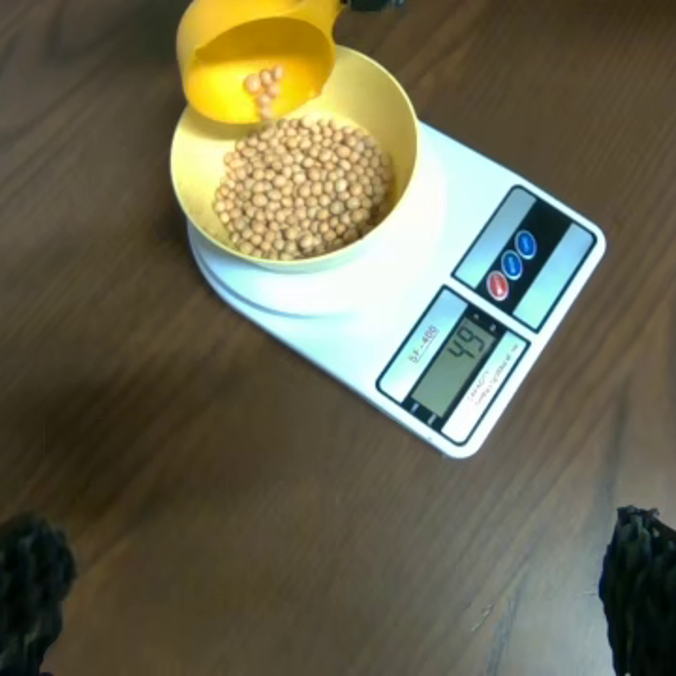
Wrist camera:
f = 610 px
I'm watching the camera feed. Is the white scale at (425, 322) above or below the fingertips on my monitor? above
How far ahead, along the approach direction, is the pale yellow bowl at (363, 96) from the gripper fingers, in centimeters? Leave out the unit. 26.4
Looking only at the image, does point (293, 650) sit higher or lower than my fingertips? lower
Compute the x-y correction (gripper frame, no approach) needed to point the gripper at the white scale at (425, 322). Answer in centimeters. right by 4.4 / down by 6.0
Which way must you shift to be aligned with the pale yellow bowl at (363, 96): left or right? right
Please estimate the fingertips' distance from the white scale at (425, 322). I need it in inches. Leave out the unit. 9.1
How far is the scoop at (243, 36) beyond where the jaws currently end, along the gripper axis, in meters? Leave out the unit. 0.204
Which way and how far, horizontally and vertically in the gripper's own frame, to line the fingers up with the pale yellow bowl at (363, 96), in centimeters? right by 1.1 / up by 4.7
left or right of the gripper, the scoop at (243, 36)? left
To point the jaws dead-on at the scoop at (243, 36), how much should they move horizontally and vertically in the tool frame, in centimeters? left by 3.9 / up by 7.4
